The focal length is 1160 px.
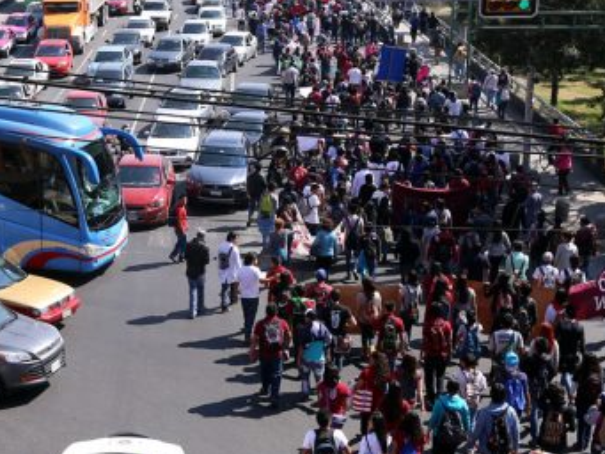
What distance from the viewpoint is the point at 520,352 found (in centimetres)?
1507

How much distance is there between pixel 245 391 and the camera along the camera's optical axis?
16238mm

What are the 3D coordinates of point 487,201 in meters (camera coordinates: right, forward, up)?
(3.75, 24.06, 0.52)

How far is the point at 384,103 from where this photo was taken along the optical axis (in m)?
32.2

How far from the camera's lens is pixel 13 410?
49.9 ft

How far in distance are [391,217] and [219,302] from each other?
4.25m

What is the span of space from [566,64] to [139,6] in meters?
41.7

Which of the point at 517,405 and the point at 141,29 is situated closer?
the point at 517,405

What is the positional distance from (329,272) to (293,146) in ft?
22.5

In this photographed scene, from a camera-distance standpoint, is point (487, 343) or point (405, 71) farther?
point (405, 71)

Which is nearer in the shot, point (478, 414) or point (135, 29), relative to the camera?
point (478, 414)

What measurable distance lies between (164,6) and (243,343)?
162 ft

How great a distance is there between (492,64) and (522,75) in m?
2.27

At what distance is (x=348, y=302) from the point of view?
60.6ft

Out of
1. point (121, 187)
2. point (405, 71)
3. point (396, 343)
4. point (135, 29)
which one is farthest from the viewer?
point (135, 29)

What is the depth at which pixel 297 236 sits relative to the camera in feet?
74.0

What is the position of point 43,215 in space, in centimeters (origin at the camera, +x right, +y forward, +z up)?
(-470, 2078, 21)

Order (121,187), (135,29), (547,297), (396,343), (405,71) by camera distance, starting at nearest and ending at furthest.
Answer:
(396,343) < (547,297) < (121,187) < (405,71) < (135,29)

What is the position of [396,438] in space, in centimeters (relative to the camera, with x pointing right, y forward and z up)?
(99, 1232, -224)

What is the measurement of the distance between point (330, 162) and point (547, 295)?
9.41 metres

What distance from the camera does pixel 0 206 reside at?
824 inches

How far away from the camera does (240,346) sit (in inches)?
712

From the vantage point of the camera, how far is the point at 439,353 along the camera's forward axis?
15.5 m
